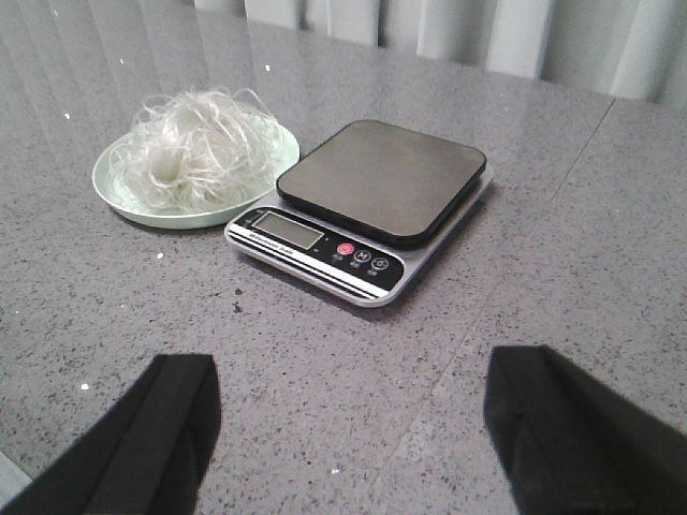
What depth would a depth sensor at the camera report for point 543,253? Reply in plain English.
The range from the camera to point 543,253 is 40.9 centimeters.
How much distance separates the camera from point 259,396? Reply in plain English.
In this image, the depth of point 259,396 is roughly 31.6 centimeters.
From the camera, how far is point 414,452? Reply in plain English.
Seen from the camera, point 414,452 lies at a depth of 28.7 centimeters.
